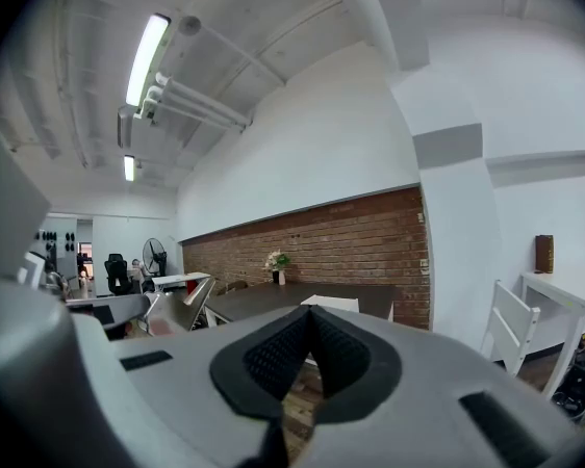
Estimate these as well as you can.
**Compared with the surface at 236,126, is the surface at 401,221 closer to the camera? (yes/no)**
Yes.

**What is the direct line distance between the surface at 401,221 and the surface at 195,276? Give it in meters.**
Around 2.65 m.

**Tell me if the surface at 281,152 is nearer to the camera than 0.82 m. (yes/no)**
No.

